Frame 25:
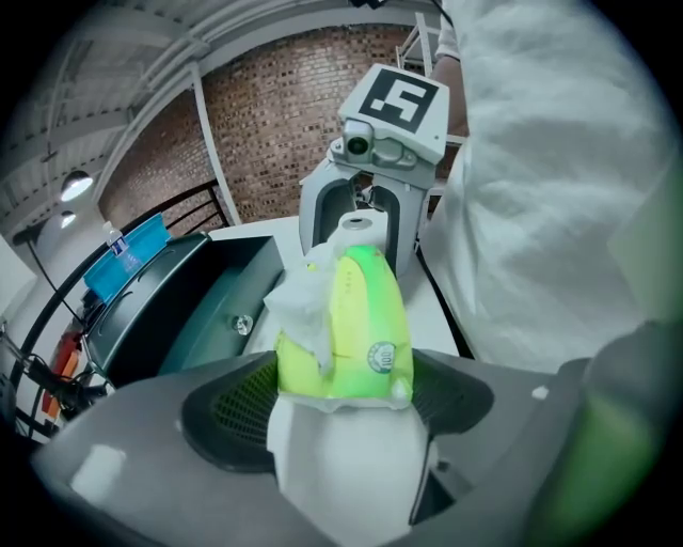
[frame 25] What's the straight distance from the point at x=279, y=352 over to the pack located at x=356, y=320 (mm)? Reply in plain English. Just about 46 mm.
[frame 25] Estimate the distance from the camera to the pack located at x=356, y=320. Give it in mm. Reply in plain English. About 79 mm.
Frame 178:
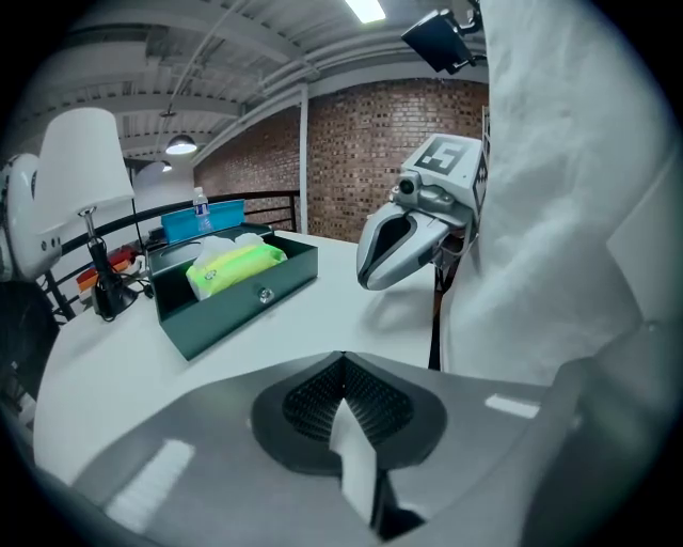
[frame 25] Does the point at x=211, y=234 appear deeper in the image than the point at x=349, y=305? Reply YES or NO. YES.
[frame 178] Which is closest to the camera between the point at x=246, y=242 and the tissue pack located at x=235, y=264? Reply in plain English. The tissue pack located at x=235, y=264 is closer to the camera.
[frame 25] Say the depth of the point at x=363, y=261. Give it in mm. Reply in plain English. About 102 mm from the camera.
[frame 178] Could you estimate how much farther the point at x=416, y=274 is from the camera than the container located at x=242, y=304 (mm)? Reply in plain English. By about 145 mm.
